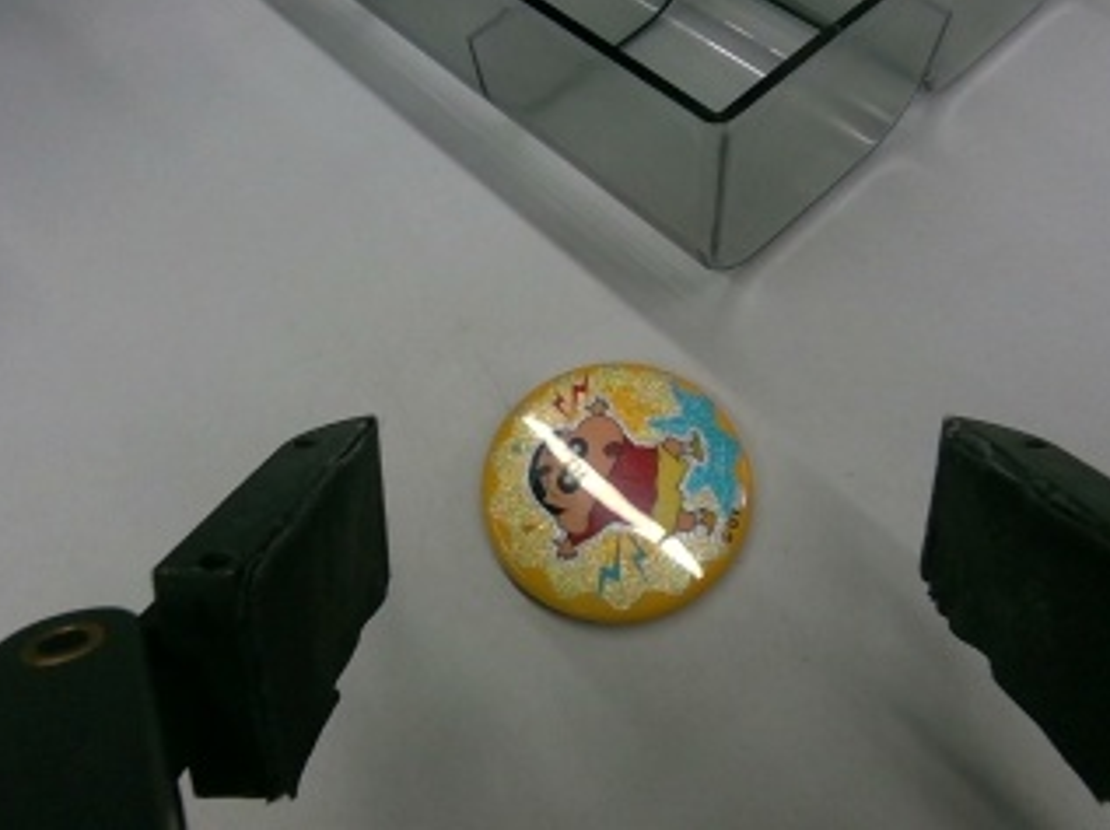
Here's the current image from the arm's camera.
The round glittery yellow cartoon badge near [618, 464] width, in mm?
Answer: Approximately 43 millimetres.
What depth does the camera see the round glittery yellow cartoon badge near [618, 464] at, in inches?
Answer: It's about 4.8 inches away.
